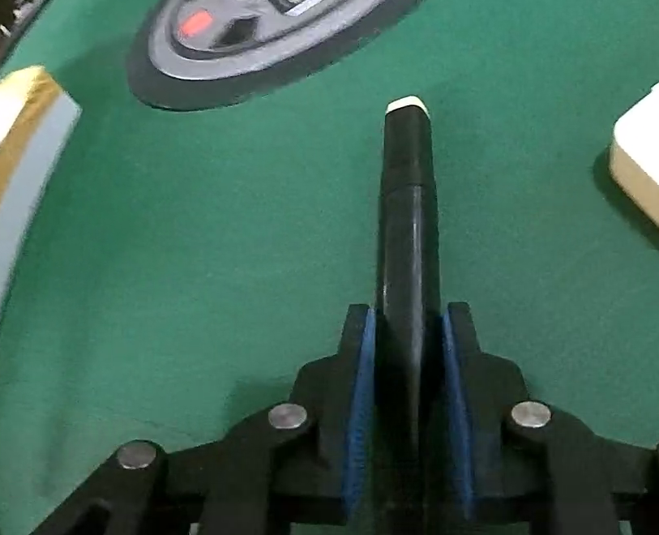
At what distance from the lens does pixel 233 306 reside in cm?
17.3

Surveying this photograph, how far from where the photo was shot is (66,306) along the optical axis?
21.3cm

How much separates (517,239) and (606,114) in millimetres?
56

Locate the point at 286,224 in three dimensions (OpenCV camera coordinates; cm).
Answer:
(-1.5, -1.5, 17.8)

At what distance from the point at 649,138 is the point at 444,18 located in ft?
0.383

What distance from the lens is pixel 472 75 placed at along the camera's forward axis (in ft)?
0.569

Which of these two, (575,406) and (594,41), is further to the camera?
(594,41)

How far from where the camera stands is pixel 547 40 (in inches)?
6.53

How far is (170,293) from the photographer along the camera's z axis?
188mm

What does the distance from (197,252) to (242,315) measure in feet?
0.122

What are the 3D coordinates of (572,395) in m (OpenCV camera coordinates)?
(0.061, 0.035, 0.116)

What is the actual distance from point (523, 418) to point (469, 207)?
0.290ft

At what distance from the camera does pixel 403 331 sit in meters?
0.116

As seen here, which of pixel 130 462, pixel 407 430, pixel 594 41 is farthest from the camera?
pixel 594 41

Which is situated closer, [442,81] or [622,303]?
[622,303]

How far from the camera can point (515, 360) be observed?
0.127 m

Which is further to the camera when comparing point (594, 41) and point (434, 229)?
point (594, 41)

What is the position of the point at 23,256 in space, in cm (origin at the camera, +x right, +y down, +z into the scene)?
(-17.7, 0.1, 24.9)

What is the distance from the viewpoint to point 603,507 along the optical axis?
0.056m

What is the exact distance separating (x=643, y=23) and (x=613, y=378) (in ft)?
0.459

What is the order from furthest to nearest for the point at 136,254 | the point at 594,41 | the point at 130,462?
the point at 136,254
the point at 594,41
the point at 130,462

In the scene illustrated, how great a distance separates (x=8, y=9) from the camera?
1.415 m

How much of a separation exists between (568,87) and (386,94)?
0.233ft
